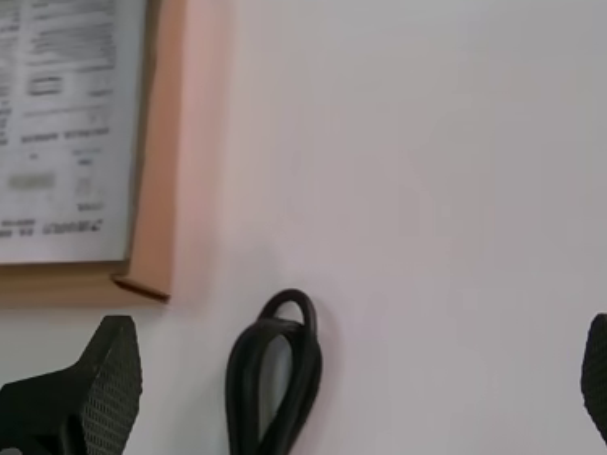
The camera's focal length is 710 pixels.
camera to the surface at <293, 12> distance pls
Depth: 0.385 m.
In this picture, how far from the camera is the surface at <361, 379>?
Roughly 0.332 m.
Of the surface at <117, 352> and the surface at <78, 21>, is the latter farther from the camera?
yes
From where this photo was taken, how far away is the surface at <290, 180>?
Estimated at 0.364 m.
